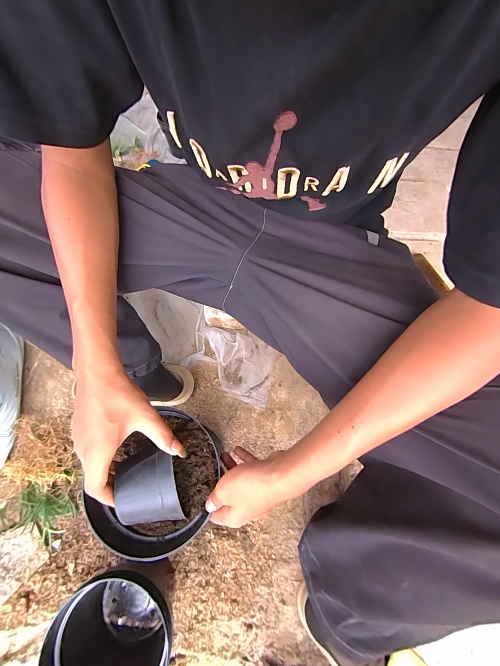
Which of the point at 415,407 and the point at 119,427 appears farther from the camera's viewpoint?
the point at 119,427

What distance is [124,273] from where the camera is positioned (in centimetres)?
35.2

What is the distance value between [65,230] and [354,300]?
319 mm

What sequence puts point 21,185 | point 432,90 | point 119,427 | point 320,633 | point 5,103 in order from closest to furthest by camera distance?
1. point 432,90
2. point 5,103
3. point 119,427
4. point 21,185
5. point 320,633

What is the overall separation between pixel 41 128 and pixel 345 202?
279mm

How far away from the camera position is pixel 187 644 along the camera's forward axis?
469 mm

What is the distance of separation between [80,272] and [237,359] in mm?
391

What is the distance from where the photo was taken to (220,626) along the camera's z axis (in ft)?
1.57

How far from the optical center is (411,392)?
0.21 meters

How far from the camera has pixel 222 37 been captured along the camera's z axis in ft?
0.47

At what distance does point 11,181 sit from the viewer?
303mm

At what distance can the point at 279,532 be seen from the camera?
0.52 m

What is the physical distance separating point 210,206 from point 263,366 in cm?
37.7

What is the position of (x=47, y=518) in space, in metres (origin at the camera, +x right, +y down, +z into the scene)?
(-0.403, 0.368, 0.512)

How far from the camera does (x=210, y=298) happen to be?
0.36m

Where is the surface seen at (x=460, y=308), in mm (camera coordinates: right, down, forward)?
(165, -19, 202)

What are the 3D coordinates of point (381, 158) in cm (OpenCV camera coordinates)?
(9.9, -13.2, 19.5)

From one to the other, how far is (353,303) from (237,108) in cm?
19.8

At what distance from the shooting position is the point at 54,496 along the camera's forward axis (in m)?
0.52

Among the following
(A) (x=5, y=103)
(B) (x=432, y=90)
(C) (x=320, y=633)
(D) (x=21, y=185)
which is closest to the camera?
(B) (x=432, y=90)

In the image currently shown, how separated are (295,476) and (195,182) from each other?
384mm

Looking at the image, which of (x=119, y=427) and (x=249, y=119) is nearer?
(x=249, y=119)

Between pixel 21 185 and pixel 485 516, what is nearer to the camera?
pixel 485 516
